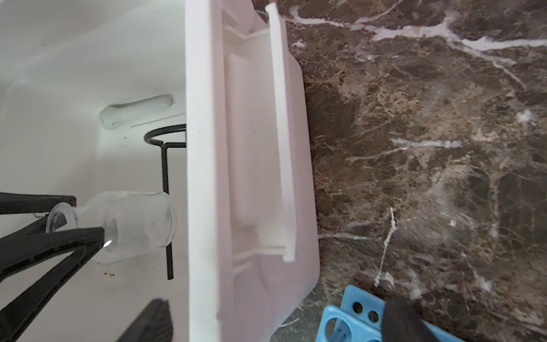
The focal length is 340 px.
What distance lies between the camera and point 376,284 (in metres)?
0.26

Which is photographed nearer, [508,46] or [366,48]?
[508,46]

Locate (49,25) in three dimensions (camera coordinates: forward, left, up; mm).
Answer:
(235, 165, 101)

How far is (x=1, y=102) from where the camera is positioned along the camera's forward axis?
1.028ft

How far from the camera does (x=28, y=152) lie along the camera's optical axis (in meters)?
0.34

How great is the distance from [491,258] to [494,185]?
0.147 ft

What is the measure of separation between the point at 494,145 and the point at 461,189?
35mm

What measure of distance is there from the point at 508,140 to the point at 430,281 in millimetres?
104

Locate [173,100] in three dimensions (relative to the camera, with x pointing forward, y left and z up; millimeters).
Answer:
(359, 108, 73)

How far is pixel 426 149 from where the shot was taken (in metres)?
0.25

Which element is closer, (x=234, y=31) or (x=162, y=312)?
(x=162, y=312)

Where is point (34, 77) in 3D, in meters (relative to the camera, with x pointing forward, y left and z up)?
(0.309, 0.227, 0.084)

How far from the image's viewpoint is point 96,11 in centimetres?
22.2

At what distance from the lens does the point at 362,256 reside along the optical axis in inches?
10.44

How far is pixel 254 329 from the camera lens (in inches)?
6.52

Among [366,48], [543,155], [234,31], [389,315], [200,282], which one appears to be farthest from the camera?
[366,48]

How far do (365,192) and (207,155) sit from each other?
0.17m

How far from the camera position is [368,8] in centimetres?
26.8

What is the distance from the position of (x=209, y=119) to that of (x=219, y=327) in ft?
0.22

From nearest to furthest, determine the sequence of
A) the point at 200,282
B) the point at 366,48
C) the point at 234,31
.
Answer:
the point at 200,282, the point at 234,31, the point at 366,48

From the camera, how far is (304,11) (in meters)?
0.30

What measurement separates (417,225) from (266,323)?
0.431ft

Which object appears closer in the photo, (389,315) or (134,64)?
(389,315)
